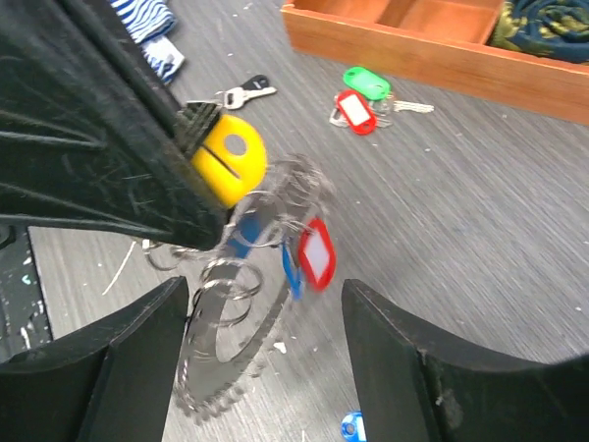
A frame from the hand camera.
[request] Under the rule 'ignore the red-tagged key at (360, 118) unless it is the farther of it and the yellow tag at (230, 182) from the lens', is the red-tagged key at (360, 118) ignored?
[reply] no
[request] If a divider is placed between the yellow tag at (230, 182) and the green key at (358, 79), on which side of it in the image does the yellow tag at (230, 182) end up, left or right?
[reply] left
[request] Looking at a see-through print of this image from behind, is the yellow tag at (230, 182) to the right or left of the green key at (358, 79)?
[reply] right
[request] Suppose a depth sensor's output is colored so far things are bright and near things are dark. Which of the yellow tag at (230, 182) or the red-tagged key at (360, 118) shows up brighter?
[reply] the red-tagged key
